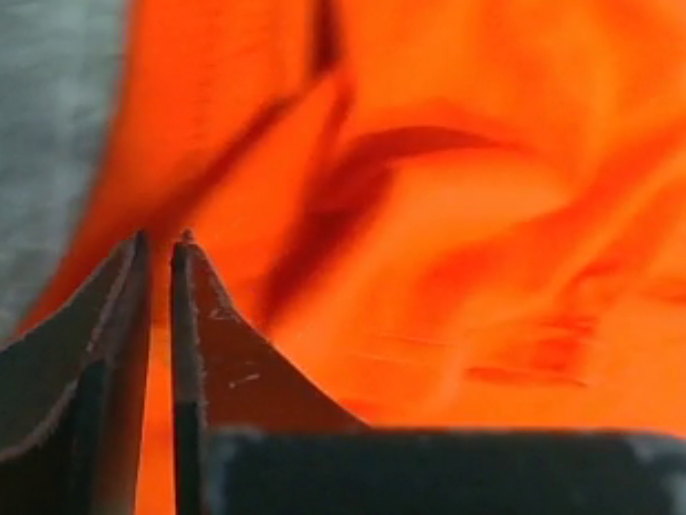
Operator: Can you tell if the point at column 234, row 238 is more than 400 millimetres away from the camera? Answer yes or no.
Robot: No.
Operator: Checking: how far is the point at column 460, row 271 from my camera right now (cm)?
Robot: Roughly 23.0 centimetres.
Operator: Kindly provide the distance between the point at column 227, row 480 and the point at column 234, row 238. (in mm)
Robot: Roughly 147 millimetres.
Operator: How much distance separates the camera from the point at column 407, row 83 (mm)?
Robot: Roughly 191 millimetres.
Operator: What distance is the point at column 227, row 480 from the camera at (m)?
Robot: Roughly 0.041 metres.
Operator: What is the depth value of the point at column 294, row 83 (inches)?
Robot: Roughly 6.9 inches.
